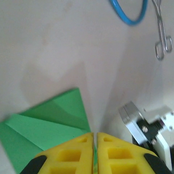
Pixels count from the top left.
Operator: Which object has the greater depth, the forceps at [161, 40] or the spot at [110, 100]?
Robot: The forceps at [161, 40] sits farther back.
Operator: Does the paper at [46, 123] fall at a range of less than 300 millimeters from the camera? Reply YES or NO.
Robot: YES
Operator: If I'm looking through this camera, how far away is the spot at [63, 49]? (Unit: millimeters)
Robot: I'd estimate 175 millimeters.
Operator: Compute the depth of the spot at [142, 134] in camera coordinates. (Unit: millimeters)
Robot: Maybe 164 millimeters.
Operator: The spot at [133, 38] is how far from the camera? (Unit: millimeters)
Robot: Maybe 280 millimeters.
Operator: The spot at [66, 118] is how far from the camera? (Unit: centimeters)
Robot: Somewhere near 17.9 centimeters.
